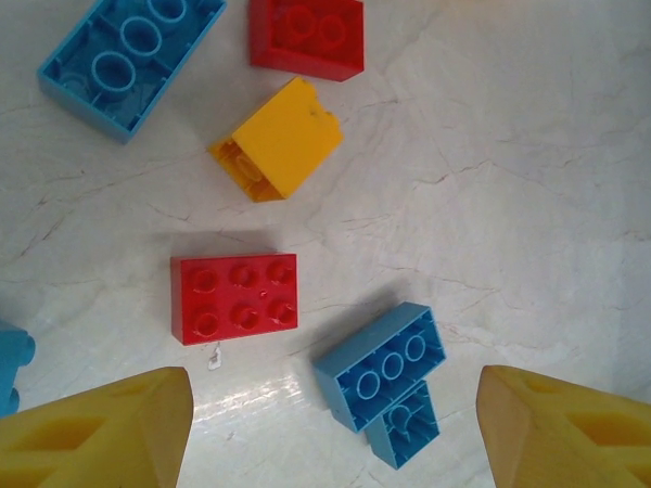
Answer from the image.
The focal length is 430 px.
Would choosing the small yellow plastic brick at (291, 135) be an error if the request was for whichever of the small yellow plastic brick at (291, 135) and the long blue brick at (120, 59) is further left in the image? yes
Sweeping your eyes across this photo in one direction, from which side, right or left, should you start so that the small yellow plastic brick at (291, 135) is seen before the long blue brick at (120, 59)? right
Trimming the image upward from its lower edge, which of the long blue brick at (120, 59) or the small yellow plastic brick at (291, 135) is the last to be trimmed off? the long blue brick
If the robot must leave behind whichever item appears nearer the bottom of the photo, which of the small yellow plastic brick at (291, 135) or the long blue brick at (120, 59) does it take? the long blue brick
